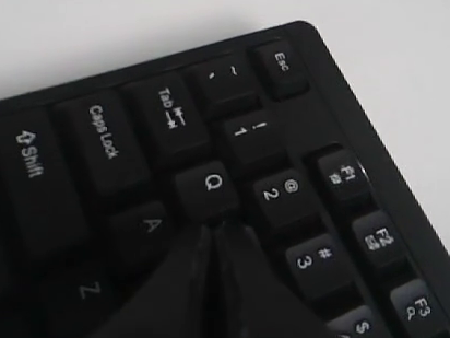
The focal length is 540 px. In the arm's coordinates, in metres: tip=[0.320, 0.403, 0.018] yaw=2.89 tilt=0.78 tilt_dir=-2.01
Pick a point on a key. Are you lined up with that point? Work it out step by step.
Key: at (152, 223)
Spot straight below the gripper: (187, 306)
Offset right in the image ≈ -0.013 m
Offset up in the image ≈ 0.017 m
Image right, in the arm's axes = (cos(yaw), sin(yaw)) = (cos(2.89), sin(2.89)) = (-0.969, 0.249)
Image up, in the arm's axes = (-sin(yaw), cos(yaw)) = (-0.249, -0.969)
Move = offset right * image right + offset up * image up = -0.013 * (-0.969, 0.249) + 0.017 * (-0.249, -0.969) = (0.008, -0.020) m
Target = tip + move = (0.320, 0.403) + (0.008, -0.020) = (0.328, 0.383) m
Distance to move = sqrt(0.008^2 + (-0.020)^2) = 0.022 m
Lined up (within 0.02 m)? 0.022 >= 0.02, so no
